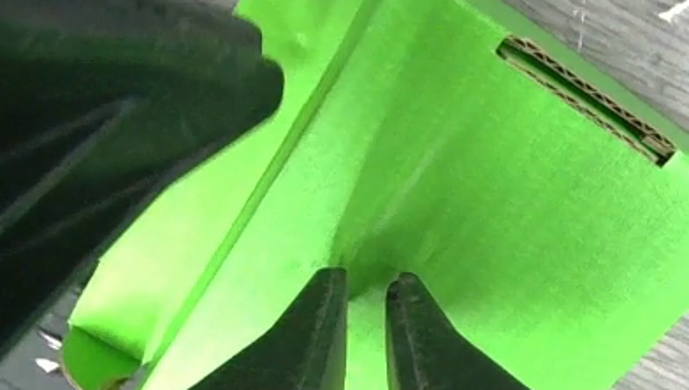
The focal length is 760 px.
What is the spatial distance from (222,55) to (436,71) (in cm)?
3.6

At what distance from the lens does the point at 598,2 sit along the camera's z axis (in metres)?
0.144

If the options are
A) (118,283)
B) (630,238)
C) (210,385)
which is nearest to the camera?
(210,385)

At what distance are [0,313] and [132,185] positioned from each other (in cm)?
2.8

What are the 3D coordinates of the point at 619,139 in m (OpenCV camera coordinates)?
(0.046, -0.009, 0.124)

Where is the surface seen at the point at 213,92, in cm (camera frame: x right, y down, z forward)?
(-2.1, -1.7, 12.7)

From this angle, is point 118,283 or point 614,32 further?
point 118,283

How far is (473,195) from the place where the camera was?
13.5cm

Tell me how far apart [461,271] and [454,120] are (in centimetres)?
2.9

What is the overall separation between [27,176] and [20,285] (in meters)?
0.022

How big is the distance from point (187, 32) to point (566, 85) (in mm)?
62

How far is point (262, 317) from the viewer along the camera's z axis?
159 millimetres

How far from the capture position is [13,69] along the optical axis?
9.3 centimetres

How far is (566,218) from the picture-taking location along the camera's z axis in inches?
5.15

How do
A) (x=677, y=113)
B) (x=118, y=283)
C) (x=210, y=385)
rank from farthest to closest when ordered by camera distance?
(x=118, y=283), (x=677, y=113), (x=210, y=385)

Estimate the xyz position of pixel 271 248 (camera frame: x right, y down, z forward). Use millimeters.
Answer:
(-14, 11, 152)

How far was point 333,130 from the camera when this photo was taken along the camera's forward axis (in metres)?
0.139

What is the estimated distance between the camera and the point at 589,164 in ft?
0.415

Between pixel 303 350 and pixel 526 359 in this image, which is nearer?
pixel 303 350

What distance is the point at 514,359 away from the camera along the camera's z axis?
14.2 centimetres

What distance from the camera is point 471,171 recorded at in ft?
0.439

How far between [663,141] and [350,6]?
2.48 inches
